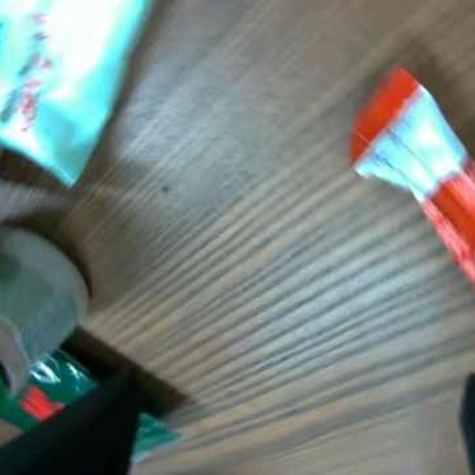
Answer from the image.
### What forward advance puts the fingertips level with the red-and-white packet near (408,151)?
About 6.4 cm along the axis.

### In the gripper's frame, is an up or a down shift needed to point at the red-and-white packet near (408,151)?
Go up.

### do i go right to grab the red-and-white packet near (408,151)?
Yes.

